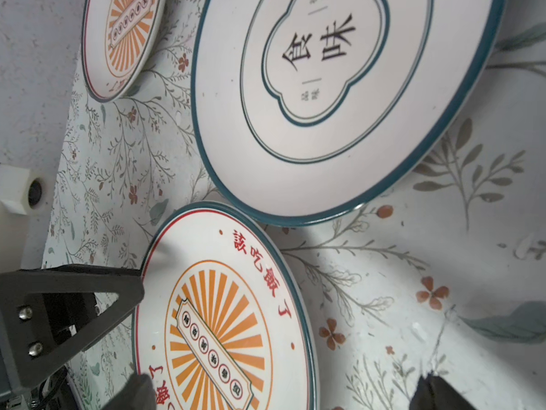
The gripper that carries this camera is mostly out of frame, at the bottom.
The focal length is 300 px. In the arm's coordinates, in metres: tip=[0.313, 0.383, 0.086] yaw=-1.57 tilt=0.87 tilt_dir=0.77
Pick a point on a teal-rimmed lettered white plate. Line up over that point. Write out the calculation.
Teal-rimmed lettered white plate: at (342, 51)
Spot straight below the gripper: (372, 347)
Offset right in the image ≈ -0.006 m
Offset up in the image ≈ 0.138 m
Image right, in the arm's axes = (cos(yaw), sin(yaw)) = (cos(-1.57), sin(-1.57)) = (0.001, -1.000)
Image up, in the arm's axes = (-sin(yaw), cos(yaw)) = (1.000, 0.001)
Move = offset right · image right + offset up · image up = -0.006 · (0.001, -1.000) + 0.138 · (1.000, 0.001) = (0.138, 0.006) m
Goal = tip + move = (0.313, 0.383) + (0.138, 0.006) = (0.451, 0.389) m
Distance to move = √(0.138² + 0.006²) = 0.138 m
Already lined up (within 0.02 m)? 0.138 ≥ 0.02, so no
